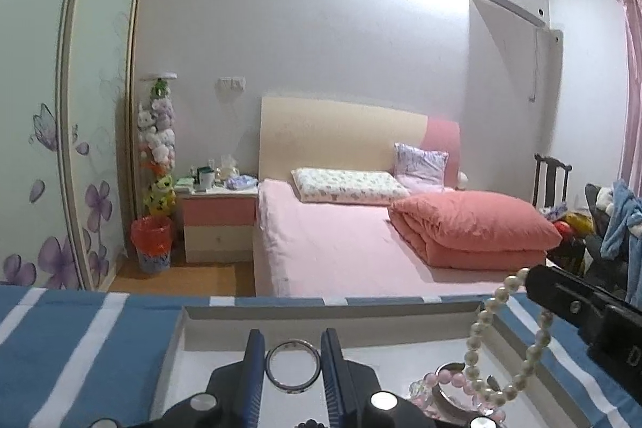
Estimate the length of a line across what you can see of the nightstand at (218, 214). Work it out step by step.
Physical size ≈ 46.2 cm
Endpoints: (218, 187), (219, 262)
Apparent size = √((219 - 218)² + (262 - 187)²) = 75 px
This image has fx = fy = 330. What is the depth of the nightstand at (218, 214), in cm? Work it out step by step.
Distance = focal length × physical size / apparent size = 330 × 46.2 / 75 = 203.3 cm
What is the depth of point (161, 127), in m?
1.770
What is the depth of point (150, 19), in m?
1.596
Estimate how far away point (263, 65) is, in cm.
186.7
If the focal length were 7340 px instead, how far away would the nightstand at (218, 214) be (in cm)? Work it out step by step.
Distance = focal length × physical size / apparent size = 7340 × 46.2 / 75 = 4521.4 cm
